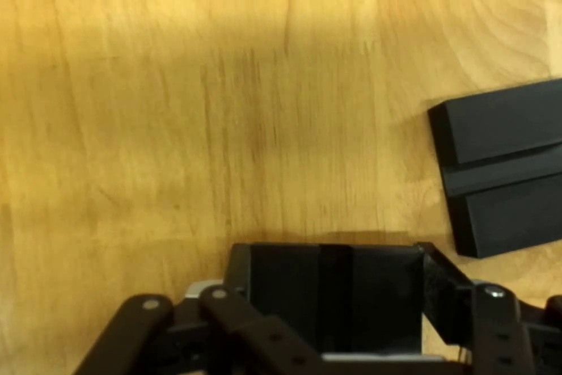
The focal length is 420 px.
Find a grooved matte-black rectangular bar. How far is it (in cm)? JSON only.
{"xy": [494, 123], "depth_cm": 17.0}
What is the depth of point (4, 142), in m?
0.158
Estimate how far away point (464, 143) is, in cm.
16.9
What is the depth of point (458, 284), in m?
0.129
